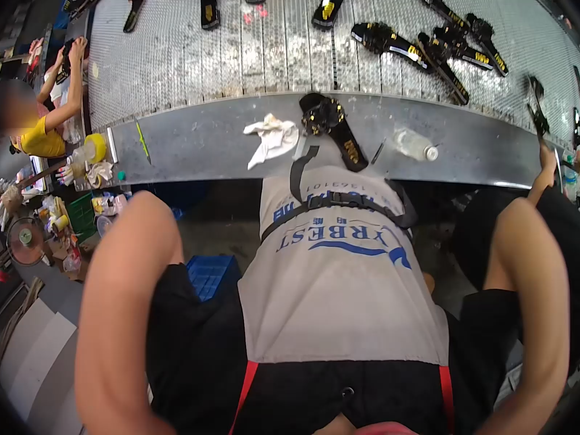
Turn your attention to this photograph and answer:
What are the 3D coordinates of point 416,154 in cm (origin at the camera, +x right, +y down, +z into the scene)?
(28.7, -14.0, 43.2)

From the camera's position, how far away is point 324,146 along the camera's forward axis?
24.03 inches

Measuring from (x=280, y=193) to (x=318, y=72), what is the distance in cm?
37.5

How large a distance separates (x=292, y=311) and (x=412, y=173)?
0.582 metres

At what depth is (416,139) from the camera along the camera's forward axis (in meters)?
0.443

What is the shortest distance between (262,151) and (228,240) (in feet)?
4.133

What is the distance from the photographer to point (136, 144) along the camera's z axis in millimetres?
639

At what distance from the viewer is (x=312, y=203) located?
13.13 inches

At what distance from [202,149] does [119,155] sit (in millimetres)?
414

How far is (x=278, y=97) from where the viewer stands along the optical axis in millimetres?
537

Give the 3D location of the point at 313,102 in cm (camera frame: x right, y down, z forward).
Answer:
(6.0, -28.8, 50.6)

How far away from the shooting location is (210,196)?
4.838 feet

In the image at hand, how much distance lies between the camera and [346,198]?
0.320 meters

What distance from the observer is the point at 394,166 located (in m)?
0.588

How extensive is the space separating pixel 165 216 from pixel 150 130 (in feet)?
1.971

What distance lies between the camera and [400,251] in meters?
0.253

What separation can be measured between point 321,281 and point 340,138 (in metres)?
0.435

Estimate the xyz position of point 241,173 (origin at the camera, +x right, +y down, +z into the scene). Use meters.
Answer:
(-0.145, -0.132, 0.650)
